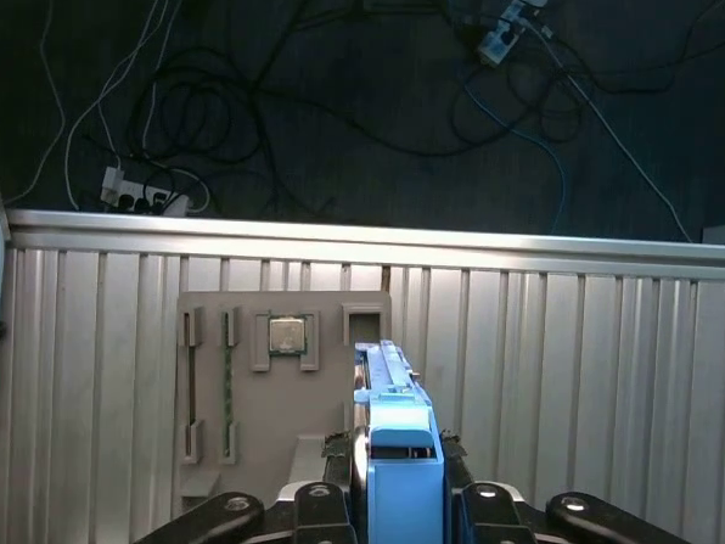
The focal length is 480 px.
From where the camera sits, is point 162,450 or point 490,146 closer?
point 162,450

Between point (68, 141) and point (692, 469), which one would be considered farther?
point (68, 141)

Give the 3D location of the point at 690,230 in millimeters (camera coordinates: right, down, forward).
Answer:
(913, -115, 1325)

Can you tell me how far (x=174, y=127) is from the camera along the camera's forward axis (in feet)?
4.257

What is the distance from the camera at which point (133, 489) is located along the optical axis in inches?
18.50

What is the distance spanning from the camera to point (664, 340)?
0.488 m

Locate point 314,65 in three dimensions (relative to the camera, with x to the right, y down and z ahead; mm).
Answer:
(-128, -553, 1290)

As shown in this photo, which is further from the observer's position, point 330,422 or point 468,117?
point 468,117

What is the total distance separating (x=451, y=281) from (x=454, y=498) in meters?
0.375

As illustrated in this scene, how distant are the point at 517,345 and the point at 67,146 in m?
1.328

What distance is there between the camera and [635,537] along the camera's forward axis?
93 millimetres

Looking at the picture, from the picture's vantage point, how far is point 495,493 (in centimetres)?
10.9

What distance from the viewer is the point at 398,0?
1288 mm

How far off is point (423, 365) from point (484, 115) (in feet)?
3.324

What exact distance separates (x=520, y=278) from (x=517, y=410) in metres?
0.134

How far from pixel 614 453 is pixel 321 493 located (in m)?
0.480

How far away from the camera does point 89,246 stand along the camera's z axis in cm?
46.8

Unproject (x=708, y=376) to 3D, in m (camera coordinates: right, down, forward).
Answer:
(0.358, 0.108, 0.490)

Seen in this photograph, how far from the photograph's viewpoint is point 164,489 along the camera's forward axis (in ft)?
1.543

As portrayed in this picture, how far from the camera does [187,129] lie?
1.297 m

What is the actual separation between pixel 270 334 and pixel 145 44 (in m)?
1.184
